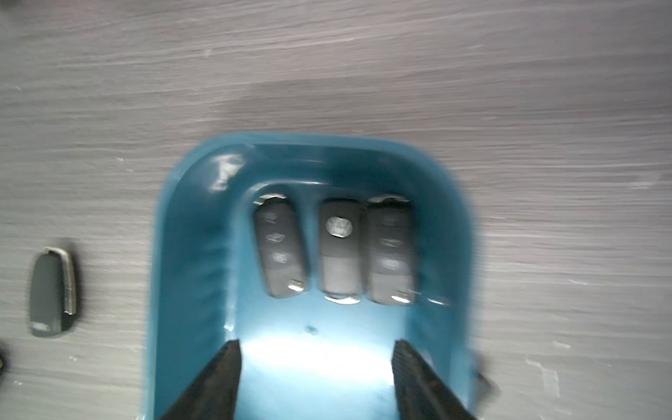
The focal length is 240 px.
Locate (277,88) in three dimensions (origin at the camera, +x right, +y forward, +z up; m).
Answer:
(-0.046, 0.188, 0.088)

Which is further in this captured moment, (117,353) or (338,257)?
(117,353)

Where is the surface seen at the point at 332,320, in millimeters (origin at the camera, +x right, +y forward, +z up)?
(-3, 182, -78)

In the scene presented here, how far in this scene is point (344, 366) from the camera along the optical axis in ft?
0.597

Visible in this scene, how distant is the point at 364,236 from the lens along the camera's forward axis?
161 mm

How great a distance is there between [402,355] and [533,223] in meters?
0.145

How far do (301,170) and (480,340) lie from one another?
16.9 centimetres

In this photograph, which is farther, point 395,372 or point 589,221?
point 589,221

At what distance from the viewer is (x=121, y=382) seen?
0.689ft

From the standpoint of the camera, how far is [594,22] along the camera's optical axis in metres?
0.166

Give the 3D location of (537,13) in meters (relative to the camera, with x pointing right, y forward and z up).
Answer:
(0.133, 0.169, 0.122)

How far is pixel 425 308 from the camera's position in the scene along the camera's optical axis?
0.155 meters

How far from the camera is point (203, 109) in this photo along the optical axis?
0.639 feet

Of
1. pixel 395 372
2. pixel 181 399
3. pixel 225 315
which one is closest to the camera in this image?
pixel 181 399

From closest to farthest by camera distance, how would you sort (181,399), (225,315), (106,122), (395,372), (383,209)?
(181,399)
(395,372)
(383,209)
(225,315)
(106,122)

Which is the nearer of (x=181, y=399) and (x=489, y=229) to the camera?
(x=181, y=399)

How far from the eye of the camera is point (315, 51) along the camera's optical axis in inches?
7.27

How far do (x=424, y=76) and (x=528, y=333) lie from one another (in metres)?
0.183

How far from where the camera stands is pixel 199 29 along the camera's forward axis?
0.194 meters

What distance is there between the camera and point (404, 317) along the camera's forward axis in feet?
0.574

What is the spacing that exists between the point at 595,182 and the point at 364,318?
0.575 ft

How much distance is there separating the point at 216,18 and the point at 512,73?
22.4 centimetres

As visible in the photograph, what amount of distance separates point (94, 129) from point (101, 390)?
0.224 meters
